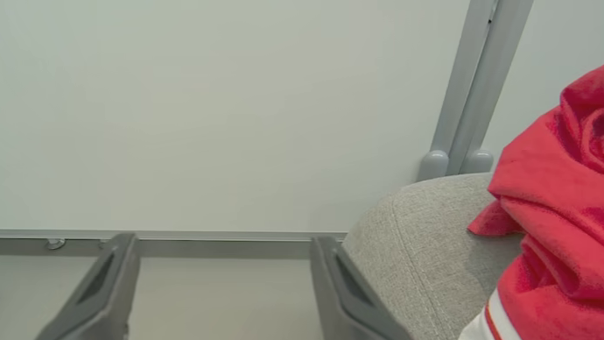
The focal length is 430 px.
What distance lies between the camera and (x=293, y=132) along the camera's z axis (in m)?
0.667

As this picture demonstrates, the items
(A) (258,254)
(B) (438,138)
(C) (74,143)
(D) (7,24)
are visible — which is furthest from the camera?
(A) (258,254)

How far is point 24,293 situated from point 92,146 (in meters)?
0.299

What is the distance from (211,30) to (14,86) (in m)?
0.302

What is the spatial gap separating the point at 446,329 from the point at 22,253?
78.7 cm

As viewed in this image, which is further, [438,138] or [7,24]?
[438,138]

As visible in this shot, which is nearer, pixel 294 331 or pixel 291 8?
pixel 291 8

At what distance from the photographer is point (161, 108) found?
618mm

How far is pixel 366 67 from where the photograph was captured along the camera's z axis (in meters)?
0.635

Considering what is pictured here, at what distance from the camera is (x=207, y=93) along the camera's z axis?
61.9 centimetres

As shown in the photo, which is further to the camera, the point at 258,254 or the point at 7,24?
the point at 258,254

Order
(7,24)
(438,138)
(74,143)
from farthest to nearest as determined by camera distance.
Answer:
(438,138), (74,143), (7,24)

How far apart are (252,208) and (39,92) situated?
1.246 feet

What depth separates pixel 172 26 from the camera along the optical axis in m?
0.568

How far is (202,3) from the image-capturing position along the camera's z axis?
562 mm

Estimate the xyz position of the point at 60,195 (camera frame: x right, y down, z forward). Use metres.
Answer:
(-0.406, 0.041, 0.665)

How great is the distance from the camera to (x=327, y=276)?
9.4 cm

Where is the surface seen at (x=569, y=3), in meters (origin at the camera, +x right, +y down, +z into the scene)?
(0.329, -0.207, 0.627)

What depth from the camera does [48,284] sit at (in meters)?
0.683

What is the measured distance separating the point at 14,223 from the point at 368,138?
24.62 inches

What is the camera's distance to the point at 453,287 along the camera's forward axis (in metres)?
0.307

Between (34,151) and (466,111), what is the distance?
0.658 metres

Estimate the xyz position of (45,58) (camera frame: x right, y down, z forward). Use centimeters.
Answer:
(-35.7, -16.1, 55.8)
